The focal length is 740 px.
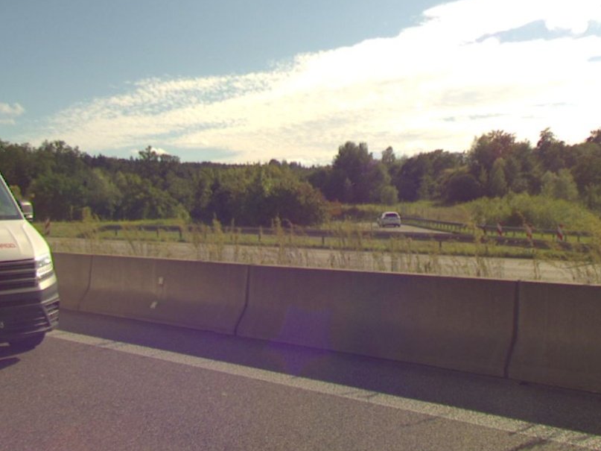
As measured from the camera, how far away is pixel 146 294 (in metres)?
10.3

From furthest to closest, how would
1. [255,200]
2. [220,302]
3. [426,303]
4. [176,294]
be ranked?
1. [255,200]
2. [176,294]
3. [220,302]
4. [426,303]

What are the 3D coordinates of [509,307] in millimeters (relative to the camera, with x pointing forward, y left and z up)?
(6628, -1878, -709)

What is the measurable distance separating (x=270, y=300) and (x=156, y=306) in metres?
2.10

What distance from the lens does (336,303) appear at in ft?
26.4

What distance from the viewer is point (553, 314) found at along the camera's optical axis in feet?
20.7

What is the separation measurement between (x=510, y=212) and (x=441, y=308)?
55.3 metres

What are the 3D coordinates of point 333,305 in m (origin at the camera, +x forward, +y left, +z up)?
(8.05, -0.36, -0.84)

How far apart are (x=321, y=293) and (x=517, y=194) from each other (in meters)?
59.7

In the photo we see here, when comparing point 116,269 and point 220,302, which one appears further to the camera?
point 116,269

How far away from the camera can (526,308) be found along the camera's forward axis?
6519 mm

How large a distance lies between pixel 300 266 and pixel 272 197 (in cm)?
4445

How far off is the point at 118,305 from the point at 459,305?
215 inches

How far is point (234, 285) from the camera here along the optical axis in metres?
9.09

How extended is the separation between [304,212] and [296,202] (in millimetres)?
972

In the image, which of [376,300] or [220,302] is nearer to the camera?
[376,300]

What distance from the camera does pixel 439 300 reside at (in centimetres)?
712

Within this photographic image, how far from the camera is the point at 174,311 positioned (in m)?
9.72

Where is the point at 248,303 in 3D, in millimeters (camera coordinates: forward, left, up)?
(8922, 612, -896)

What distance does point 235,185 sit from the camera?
64996mm

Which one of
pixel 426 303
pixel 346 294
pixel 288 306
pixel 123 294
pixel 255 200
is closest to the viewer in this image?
pixel 426 303

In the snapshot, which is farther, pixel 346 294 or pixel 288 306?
pixel 288 306

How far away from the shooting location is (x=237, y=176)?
71981 millimetres
